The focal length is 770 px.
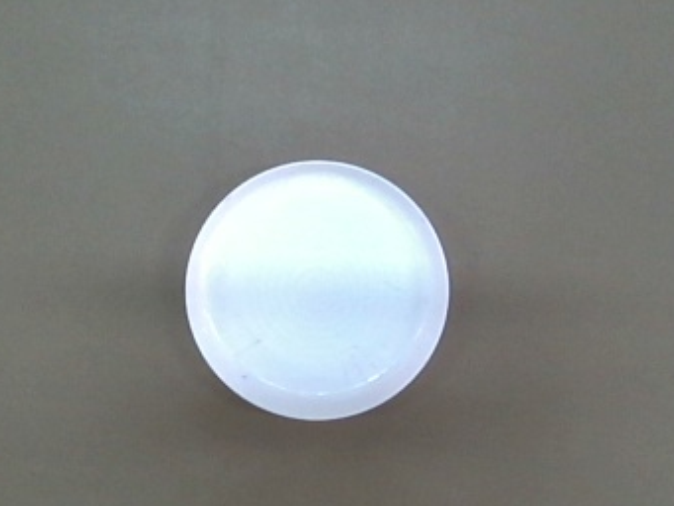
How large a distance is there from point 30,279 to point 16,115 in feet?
0.377

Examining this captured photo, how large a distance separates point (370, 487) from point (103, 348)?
225 millimetres

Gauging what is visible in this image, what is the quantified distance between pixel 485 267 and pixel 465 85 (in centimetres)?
12.9

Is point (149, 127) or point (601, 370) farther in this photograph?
point (601, 370)

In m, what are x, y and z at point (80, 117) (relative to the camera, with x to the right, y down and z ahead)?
(-0.178, -0.093, 0.532)

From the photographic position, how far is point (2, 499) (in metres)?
0.564

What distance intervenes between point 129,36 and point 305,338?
0.241m

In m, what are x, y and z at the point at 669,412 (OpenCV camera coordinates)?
(0.252, 0.121, 0.576)

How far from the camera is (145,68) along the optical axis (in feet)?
1.738

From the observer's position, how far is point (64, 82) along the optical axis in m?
0.529

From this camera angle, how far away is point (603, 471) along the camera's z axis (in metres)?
0.580

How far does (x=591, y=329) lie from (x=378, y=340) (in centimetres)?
15.9

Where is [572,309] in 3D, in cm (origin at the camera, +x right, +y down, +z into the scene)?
(17.2, 4.2, 56.3)

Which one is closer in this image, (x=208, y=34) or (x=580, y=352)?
(x=208, y=34)

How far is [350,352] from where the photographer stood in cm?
55.2

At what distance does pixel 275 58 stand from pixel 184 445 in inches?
11.36

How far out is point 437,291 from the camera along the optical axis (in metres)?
0.544

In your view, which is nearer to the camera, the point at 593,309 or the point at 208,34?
the point at 208,34

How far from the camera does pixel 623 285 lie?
0.562m

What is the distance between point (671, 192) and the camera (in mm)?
555

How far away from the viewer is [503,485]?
57.8 centimetres
